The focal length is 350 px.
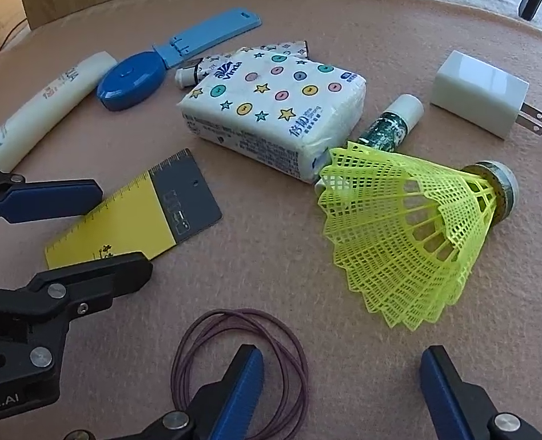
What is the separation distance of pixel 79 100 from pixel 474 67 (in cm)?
25.6

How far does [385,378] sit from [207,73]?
18.9cm

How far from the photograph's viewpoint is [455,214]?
84 millimetres

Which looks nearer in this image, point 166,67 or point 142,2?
point 166,67

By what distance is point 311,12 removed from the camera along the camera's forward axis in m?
0.238

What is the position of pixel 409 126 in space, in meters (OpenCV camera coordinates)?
(0.063, -0.046, 0.152)

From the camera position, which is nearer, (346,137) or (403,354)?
(403,354)

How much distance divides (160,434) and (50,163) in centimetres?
21.0

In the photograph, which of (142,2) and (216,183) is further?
(142,2)

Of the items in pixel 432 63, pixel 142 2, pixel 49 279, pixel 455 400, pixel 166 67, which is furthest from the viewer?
pixel 142 2

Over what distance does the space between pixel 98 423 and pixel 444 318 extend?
0.151m

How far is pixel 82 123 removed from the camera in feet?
0.726

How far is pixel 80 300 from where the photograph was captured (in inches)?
4.16

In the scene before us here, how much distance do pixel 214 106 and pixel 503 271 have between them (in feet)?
0.475

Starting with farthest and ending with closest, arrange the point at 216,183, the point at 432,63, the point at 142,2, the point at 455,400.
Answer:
the point at 142,2 → the point at 432,63 → the point at 216,183 → the point at 455,400

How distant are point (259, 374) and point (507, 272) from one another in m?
0.107

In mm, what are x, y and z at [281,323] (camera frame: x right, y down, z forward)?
(3, 38, 127)

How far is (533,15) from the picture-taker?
0.217m

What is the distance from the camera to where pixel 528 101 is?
0.542 ft

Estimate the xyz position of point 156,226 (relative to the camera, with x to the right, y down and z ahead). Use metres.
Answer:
(-0.053, 0.002, 0.158)

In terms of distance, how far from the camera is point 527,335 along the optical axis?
10.5cm

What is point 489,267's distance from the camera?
0.402ft

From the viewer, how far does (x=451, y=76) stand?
15.1 centimetres
